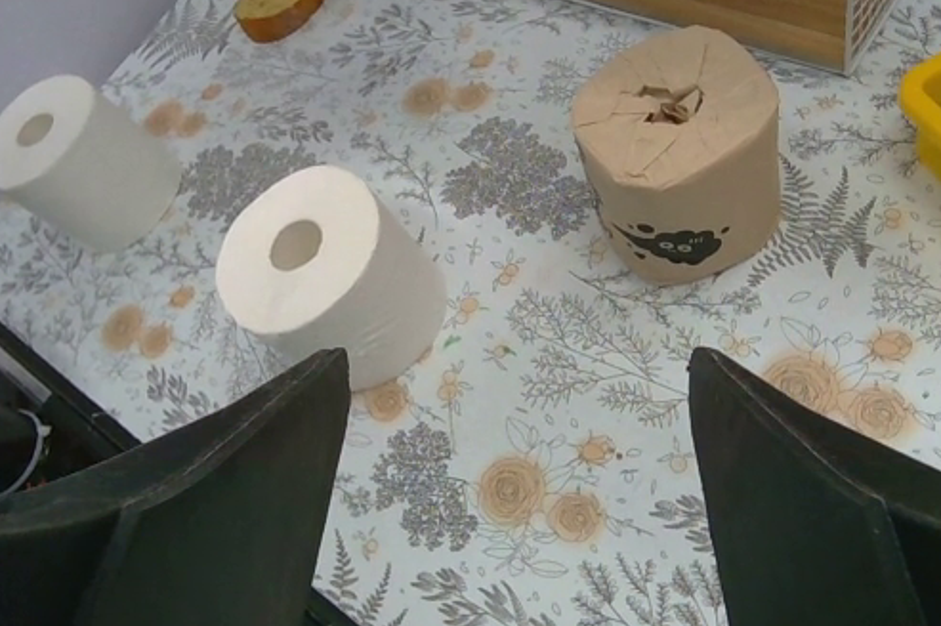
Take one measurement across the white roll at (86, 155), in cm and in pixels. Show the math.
Physical size ≈ 10.7 cm
Opposite edges: (44, 220), (119, 107)
Size in the image = √((119 - 44)² + (220 - 107)²) = 136 px
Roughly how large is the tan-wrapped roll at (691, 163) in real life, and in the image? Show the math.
Physical size ≈ 13.8 cm
Opposite edges: (652, 38), (724, 268)
Size in the image = √((724 - 652)² + (268 - 38)²) = 241 px
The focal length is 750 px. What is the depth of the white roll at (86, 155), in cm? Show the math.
Depth = focal length · physical size / size in the image = 750 · 10.7 / 136 = 59.0 cm
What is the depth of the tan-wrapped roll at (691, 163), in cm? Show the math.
Depth = focal length · physical size / size in the image = 750 · 13.8 / 241 = 42.9 cm
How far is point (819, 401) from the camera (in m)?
0.406
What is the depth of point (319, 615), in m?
0.437
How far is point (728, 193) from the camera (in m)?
0.392
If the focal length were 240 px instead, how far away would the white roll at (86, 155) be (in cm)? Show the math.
Depth = focal length · physical size / size in the image = 240 · 10.7 / 136 = 18.9 cm
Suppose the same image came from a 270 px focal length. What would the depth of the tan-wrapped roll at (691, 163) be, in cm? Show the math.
Depth = focal length · physical size / size in the image = 270 · 13.8 / 241 = 15.5 cm
